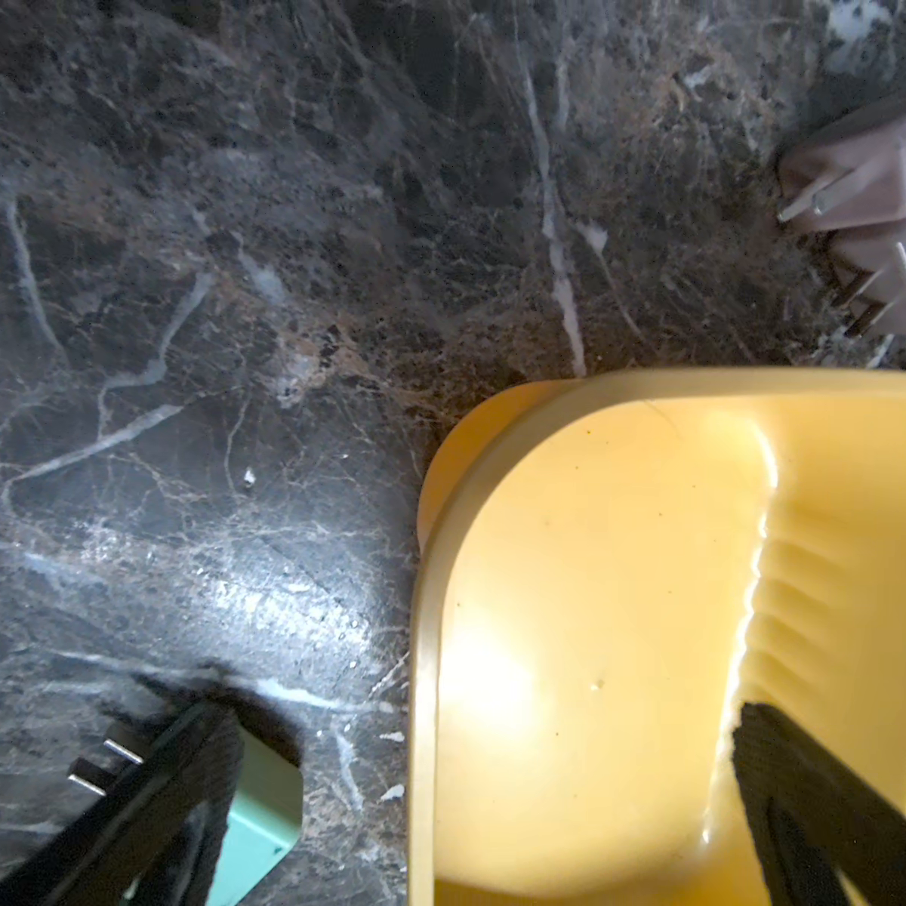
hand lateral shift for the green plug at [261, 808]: Left: 0.064 meters
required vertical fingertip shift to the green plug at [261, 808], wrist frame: Down: 0.067 meters
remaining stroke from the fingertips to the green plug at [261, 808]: 0.024 meters
